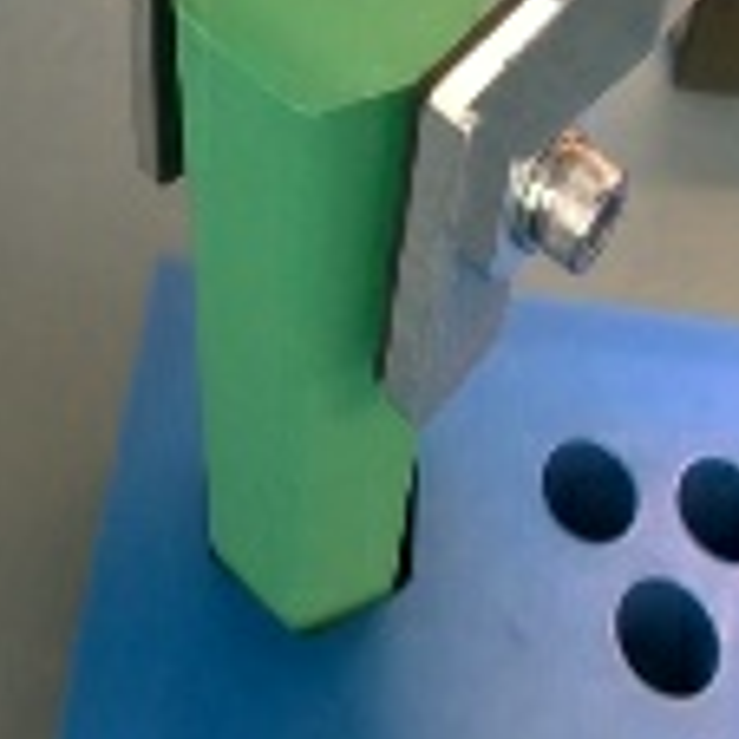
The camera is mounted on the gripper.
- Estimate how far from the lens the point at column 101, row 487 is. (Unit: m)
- 0.265 m
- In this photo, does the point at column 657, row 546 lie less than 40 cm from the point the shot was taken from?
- yes
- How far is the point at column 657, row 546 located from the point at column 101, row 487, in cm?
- 13.9 cm
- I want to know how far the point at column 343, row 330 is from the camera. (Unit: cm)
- 14.9 cm
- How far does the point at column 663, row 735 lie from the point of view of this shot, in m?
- 0.190 m
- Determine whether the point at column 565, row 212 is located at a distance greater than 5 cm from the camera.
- yes
